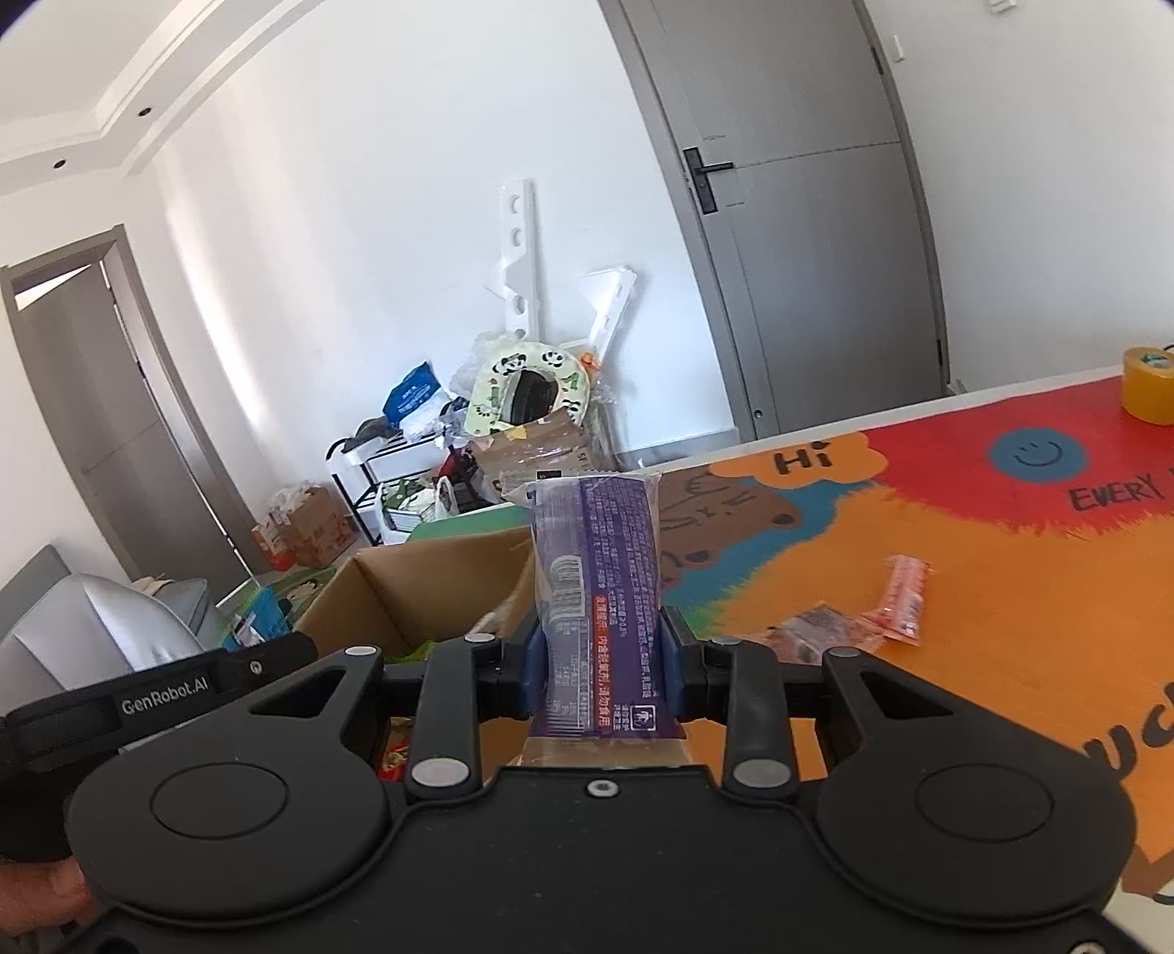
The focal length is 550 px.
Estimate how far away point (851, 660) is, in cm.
8.6
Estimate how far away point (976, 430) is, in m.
0.411
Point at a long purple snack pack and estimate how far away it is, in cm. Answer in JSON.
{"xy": [593, 558], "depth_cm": 14.1}
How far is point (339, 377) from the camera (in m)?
2.129
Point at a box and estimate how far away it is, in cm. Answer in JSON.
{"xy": [412, 586], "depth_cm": 35.2}
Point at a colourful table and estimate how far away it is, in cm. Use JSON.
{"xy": [990, 558], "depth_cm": 29.0}
